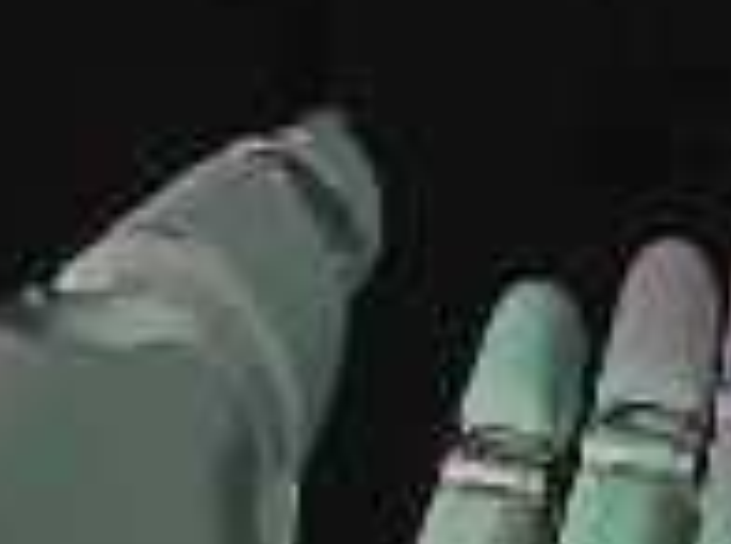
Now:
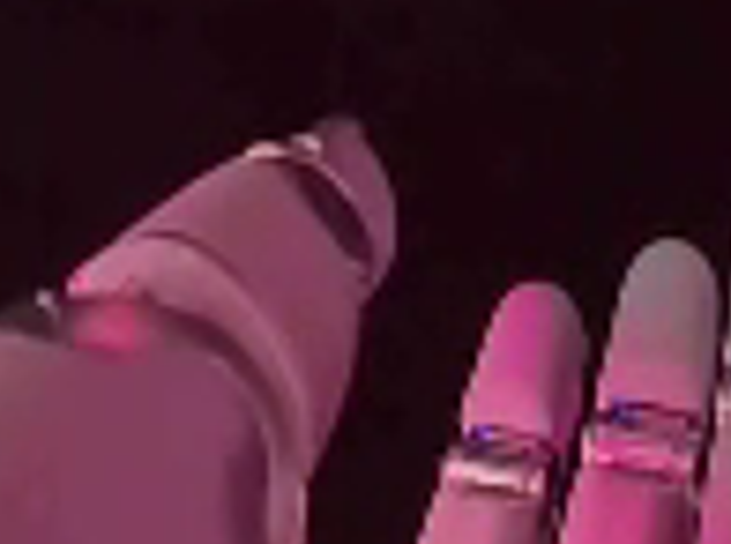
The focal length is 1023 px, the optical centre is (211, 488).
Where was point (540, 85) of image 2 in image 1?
[547, 24]
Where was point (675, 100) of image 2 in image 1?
[678, 44]
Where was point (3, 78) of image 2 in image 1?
[21, 3]
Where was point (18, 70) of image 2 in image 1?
out of view
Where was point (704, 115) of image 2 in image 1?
[707, 60]
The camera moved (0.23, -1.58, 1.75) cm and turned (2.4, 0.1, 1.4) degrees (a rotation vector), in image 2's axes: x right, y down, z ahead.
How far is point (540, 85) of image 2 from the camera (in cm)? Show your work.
Same point in image 1: (547, 24)
Lens distortion: too large to triangulate
Depth ≈ 62.2 cm
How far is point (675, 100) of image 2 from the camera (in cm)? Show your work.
Same point in image 1: (678, 44)
Lens distortion: too large to triangulate
Depth ≈ 59.8 cm
